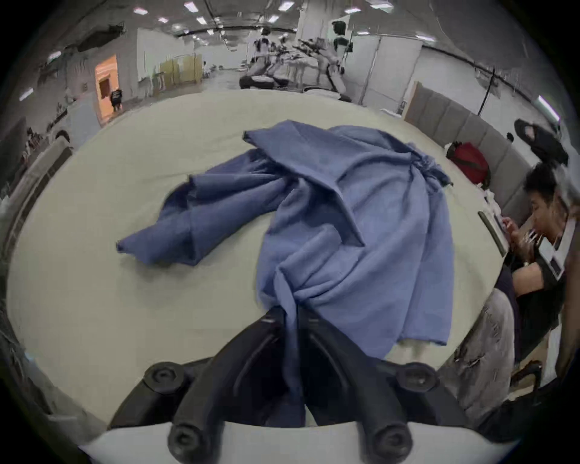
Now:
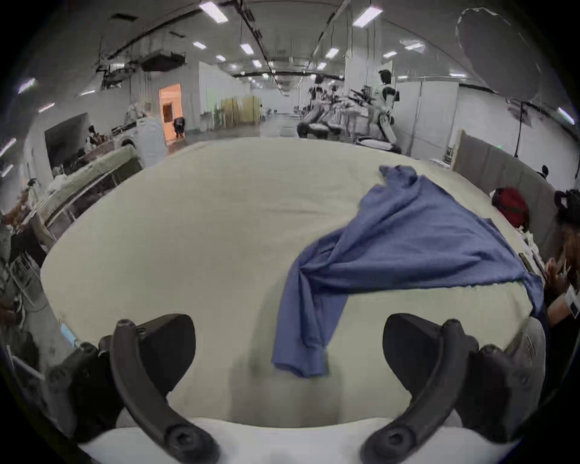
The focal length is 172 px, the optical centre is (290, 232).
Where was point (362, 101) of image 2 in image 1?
[309, 50]
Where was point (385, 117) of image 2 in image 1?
[335, 67]
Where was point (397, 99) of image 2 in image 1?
[350, 50]
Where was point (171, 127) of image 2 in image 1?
[108, 103]
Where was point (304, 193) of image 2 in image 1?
[185, 150]
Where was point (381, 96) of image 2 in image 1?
[333, 46]
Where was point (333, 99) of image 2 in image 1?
[280, 50]
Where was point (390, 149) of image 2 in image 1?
[338, 98]
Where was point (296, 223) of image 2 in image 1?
[155, 192]
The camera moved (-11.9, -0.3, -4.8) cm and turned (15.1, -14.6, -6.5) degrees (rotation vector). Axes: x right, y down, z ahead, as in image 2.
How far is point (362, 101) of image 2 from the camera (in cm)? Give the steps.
In image 1: (309, 50)
Lens distortion: too large to triangulate
Depth ≈ 185.7 cm
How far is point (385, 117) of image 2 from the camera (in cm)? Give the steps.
In image 1: (335, 67)
Lens distortion: too large to triangulate
Depth ≈ 193.1 cm
